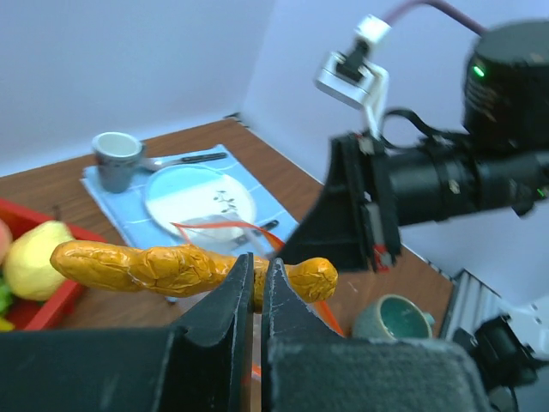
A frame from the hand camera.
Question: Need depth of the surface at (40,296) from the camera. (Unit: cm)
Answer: It's roughly 36.3 centimetres from the lens.

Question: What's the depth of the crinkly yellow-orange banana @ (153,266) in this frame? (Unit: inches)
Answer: The camera is 5.6 inches from the crinkly yellow-orange banana @ (153,266).

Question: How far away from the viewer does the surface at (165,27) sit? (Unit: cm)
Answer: Maybe 60.9 centimetres.

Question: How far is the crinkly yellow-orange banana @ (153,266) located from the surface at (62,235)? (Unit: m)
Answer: 0.311 metres

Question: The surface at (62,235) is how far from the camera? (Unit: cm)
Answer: About 38.3 centimetres from the camera.

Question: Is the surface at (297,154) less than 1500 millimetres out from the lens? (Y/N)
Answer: Y

